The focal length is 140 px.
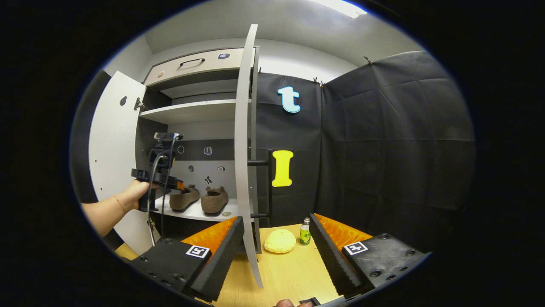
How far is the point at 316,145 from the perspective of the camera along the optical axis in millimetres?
1153

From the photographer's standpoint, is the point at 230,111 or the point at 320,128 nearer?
the point at 230,111

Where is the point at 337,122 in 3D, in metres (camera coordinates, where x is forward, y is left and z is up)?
(0.965, -0.508, 0.312)

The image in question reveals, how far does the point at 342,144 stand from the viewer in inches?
36.10

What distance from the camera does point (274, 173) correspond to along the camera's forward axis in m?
1.078

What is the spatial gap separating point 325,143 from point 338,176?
343 millimetres

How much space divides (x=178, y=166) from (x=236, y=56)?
0.691m

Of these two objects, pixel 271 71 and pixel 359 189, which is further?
pixel 271 71

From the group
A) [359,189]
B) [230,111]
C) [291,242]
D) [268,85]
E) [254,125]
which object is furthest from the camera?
[268,85]

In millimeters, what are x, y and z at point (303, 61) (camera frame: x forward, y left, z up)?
(1142, -338, 1204)

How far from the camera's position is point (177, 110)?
40.1cm

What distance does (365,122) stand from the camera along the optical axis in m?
0.698

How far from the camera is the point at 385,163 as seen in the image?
574mm

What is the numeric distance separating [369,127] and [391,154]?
24.4 cm

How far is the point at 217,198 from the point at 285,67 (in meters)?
1.403

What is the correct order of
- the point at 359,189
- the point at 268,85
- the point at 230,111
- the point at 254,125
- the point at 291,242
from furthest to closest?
the point at 268,85, the point at 359,189, the point at 291,242, the point at 230,111, the point at 254,125

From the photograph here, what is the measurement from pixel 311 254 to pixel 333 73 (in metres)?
1.932

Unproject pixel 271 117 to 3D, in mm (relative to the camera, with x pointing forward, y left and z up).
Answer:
(1052, 19, 359)

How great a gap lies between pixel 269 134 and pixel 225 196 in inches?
26.15

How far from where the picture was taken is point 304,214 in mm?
1172

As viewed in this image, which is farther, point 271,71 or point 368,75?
point 271,71

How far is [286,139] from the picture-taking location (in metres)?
1.093

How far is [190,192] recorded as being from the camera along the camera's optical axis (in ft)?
1.638
